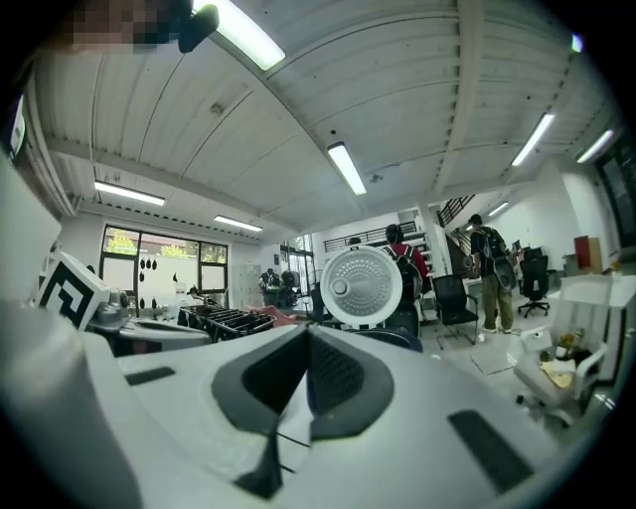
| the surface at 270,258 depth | 540.4cm |
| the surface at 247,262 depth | 469.5cm |
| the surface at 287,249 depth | 515.8cm |
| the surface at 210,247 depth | 403.4cm |
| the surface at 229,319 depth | 123.2cm |
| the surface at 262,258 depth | 514.2cm |
